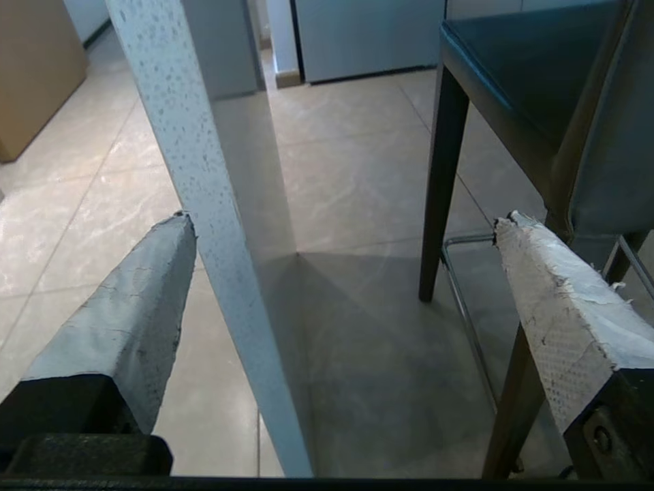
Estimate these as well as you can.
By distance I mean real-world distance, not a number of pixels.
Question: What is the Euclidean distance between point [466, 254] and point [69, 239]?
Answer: Approx. 1.161m

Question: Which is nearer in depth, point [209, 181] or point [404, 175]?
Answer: Point [209, 181]

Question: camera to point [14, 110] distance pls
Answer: Approx. 1.787m

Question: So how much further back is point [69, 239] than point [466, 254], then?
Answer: Approx. 0.198m

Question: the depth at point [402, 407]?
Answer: Approx. 0.825m

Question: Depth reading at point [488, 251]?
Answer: Approx. 1.117m

